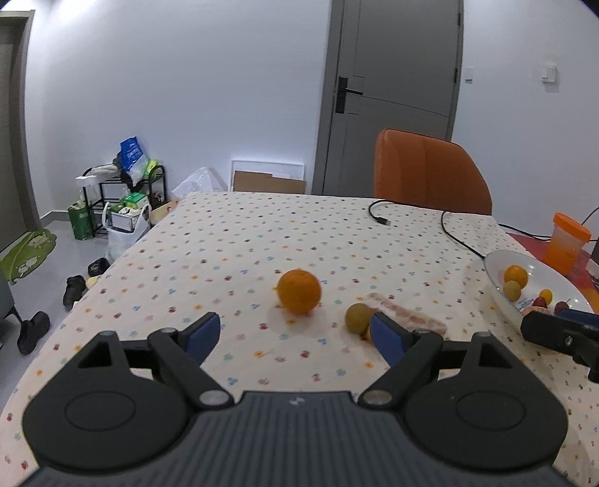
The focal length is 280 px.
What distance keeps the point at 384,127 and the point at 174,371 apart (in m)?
1.784

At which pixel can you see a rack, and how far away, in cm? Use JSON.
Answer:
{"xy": [124, 198], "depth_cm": 149.1}

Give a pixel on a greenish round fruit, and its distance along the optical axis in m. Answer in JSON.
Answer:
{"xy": [357, 318], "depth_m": 0.232}

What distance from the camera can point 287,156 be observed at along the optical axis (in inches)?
66.07

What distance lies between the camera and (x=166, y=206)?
1664 mm

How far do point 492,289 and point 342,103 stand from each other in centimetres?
154.0

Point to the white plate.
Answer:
(497, 288)

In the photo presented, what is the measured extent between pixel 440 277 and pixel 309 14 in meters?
1.705

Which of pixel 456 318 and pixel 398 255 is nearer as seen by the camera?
pixel 456 318

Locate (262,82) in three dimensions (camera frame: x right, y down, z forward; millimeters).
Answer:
(-208, -1009, 1449)

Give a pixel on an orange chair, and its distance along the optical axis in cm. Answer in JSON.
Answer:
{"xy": [430, 172], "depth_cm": 71.9}

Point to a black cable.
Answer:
[382, 220]

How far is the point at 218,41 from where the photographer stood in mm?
1300

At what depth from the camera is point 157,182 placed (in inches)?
65.99

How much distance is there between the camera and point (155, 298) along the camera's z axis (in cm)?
25.1

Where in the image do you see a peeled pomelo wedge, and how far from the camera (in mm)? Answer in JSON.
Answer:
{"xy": [408, 317], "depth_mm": 234}

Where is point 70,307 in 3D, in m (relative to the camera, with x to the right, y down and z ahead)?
(-1.217, 0.306, 1.106)

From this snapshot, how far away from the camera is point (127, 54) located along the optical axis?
1278mm

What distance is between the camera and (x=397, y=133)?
0.655 m

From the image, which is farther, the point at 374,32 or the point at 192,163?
the point at 192,163

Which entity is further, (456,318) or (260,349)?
(456,318)

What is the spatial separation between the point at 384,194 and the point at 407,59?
1374 mm

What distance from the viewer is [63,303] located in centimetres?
108.5
